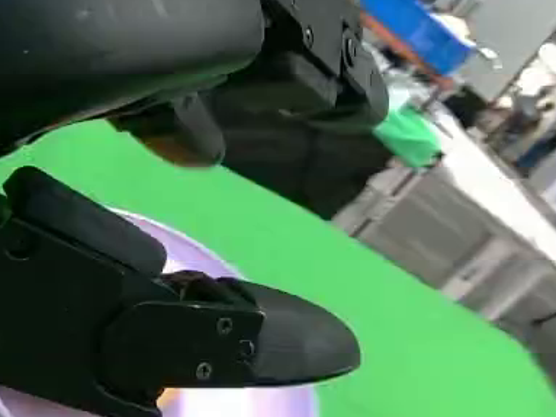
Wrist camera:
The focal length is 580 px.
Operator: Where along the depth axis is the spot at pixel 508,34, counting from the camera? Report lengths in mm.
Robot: 1387
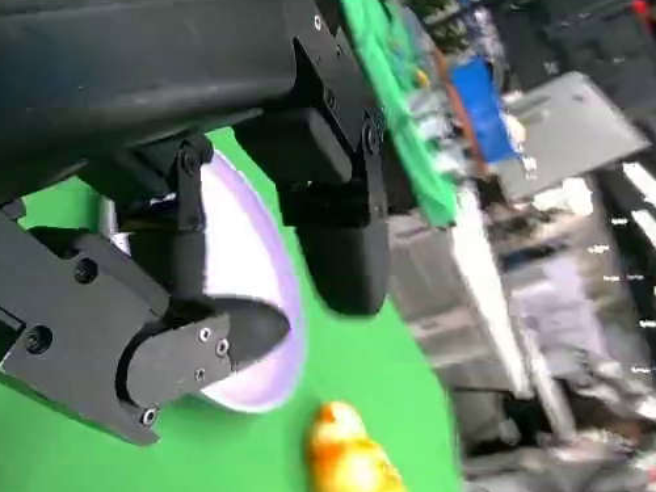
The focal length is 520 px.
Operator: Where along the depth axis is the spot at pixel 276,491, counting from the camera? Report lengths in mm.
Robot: 349
